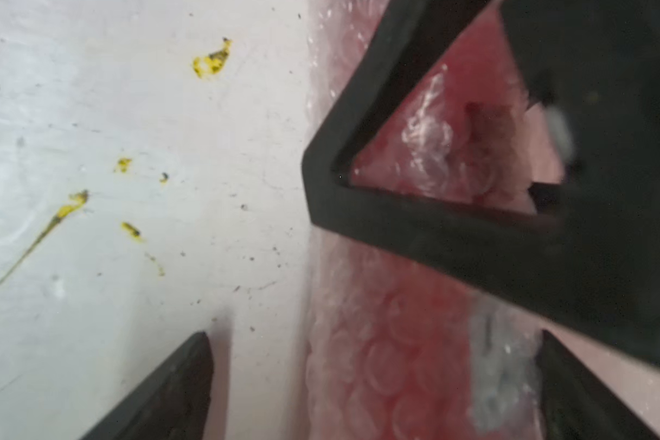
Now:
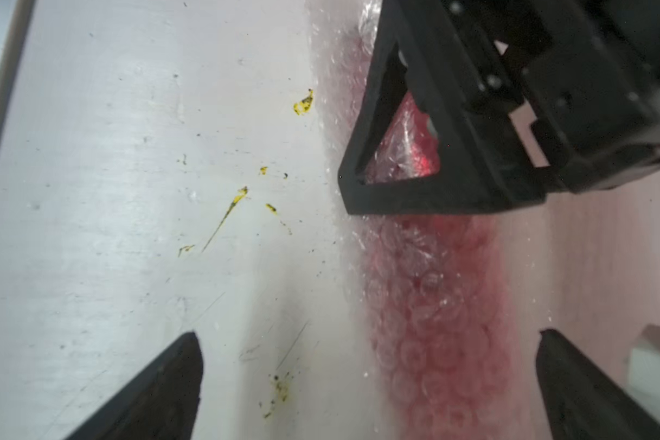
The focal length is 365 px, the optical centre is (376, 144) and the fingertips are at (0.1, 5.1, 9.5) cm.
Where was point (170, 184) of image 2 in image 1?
out of view
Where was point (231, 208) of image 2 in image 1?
[51, 226]
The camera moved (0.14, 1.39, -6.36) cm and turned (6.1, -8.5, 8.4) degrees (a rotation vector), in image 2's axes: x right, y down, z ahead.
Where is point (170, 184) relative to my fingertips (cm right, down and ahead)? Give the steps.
In image 1: out of view, so can't triangulate
Estimated depth ≈ 15.9 cm
Right of the camera = (x − centre x) × depth ÷ focal length = (170 − 376) × 15.9 ÷ 365 = -9.0 cm
Down from the camera = (y − centre y) × depth ÷ focal length = (184 − 144) × 15.9 ÷ 365 = 1.7 cm
Offset = (right, down, depth) − fingertips = (-9.0, 1.7, 15.9) − (0.1, 5.1, 9.5) = (-9.1, -3.4, 6.4) cm
Between the fingers? no
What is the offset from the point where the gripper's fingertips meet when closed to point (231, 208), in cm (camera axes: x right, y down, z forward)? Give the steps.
In image 1: (51, 226)
Lens distortion: small
Without the rotation = (51, 226) rotated by (-6.1, 8.5, -8.4) degrees = (145, 297)
Shift in y = 297 − 208 = 89 px
Pixels from centre = 297 − 144 = 153 px
Depth = (focal length × move down − pixels from centre × move ahead) ÷ shift = (365 × 1.39 − 153 × (-6.36)) ÷ 89 = (507.35 − (-973.08)) ÷ 89 = 1480.43 ÷ 89 = 16.6 cm
Right of the camera ≈ -6.6 cm
Down from the camera ≈ 2.7 cm
Offset = (right, down, depth) − fingertips = (-6.6, 2.7, 16.6) − (0.1, 5.1, 9.5) = (-6.7, -2.4, 7.1) cm
Between the fingers? no
